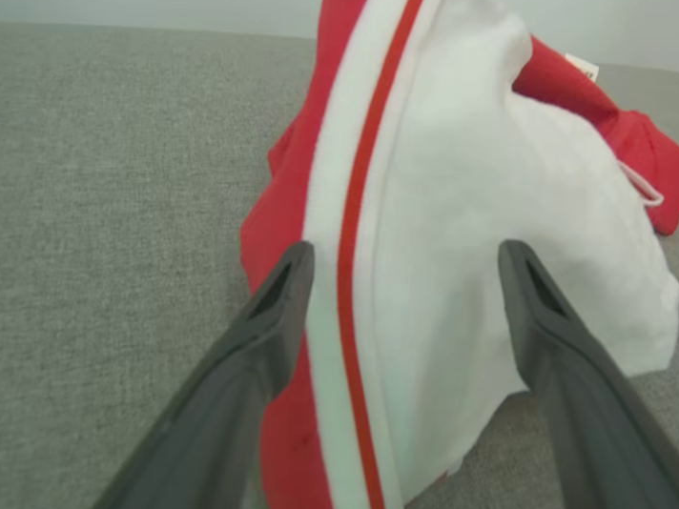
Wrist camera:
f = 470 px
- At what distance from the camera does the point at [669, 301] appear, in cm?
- About 12.8 centimeters.
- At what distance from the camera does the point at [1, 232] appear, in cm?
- About 17.3 centimeters.
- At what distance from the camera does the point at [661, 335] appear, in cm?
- About 12.4 centimeters.
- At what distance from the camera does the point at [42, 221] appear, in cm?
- About 17.9 centimeters.
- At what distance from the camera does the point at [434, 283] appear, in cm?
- About 11.7 centimeters.
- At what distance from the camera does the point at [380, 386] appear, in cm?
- About 11.6 centimeters.
